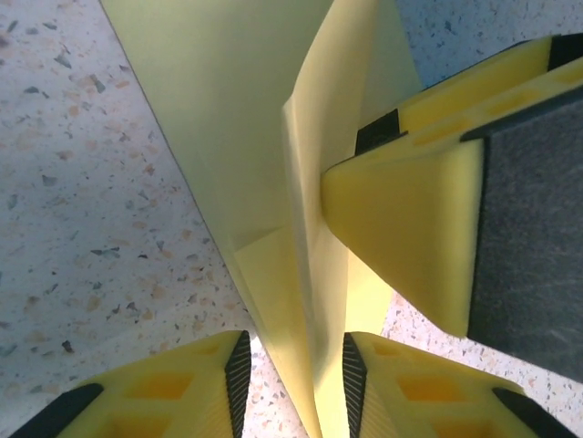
Question: Estimate the distance from the camera to the point at [259, 39].
A. 15 cm
B. 11 cm
Answer: B.

Question: Estimate the distance from the camera to the point at [201, 26].
A. 14 cm
B. 7 cm
C. 10 cm
D. 21 cm
Answer: C.

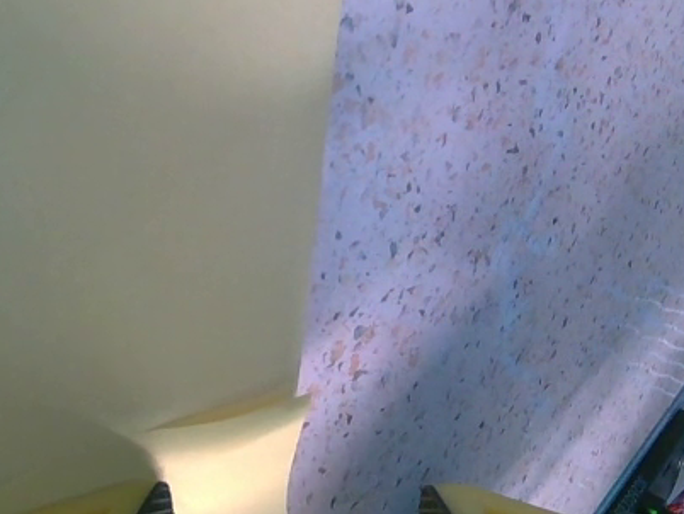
Question: Estimate the distance from the camera to the point at [125, 244].
A. 4 cm
B. 8 cm
Answer: B.

Question: Estimate the distance from the camera to the point at [205, 121].
A. 4 cm
B. 8 cm
Answer: B.

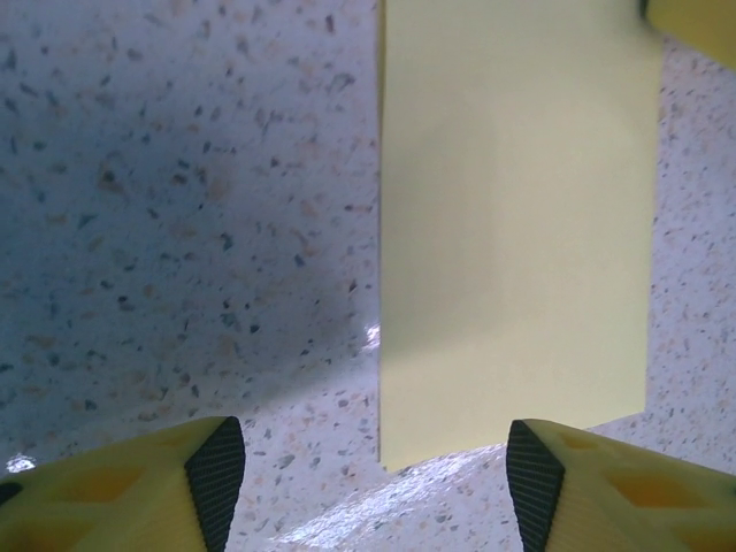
Question: Estimate the distance from the camera to the point at [733, 240].
A. 18 cm
B. 37 cm
Answer: A.

Question: Estimate the distance from the camera to the point at [574, 331].
A. 8 cm
B. 15 cm
C. 2 cm
D. 4 cm
Answer: B.

